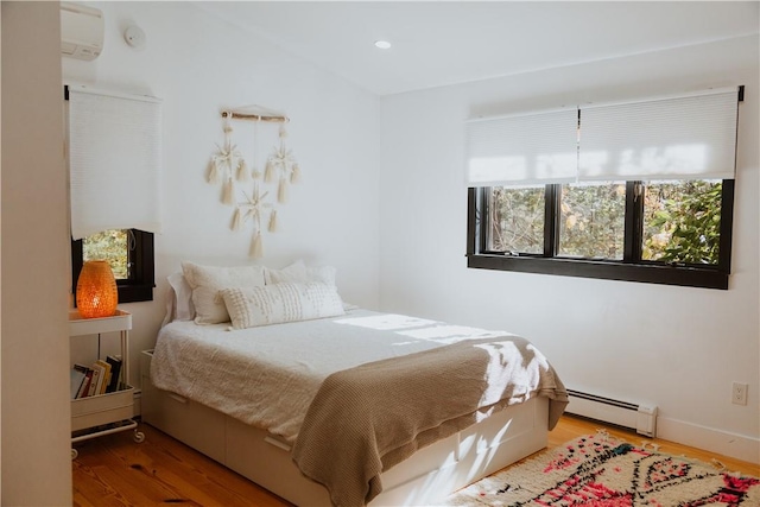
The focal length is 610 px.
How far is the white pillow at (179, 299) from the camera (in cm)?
382.8
